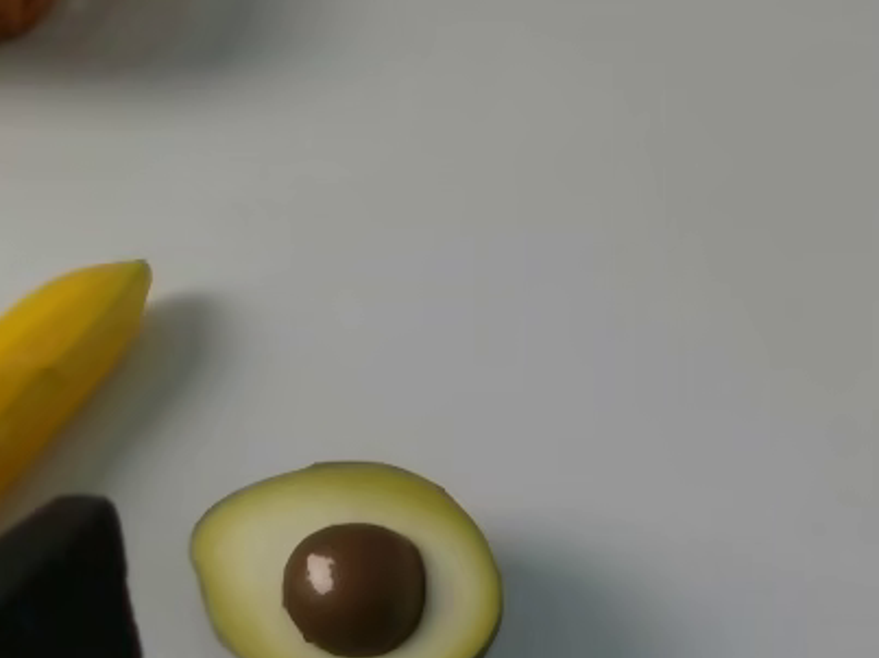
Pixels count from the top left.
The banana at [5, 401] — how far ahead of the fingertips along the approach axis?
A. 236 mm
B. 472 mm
A. 236 mm
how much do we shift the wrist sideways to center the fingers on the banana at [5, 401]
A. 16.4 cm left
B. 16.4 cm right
A. 16.4 cm left
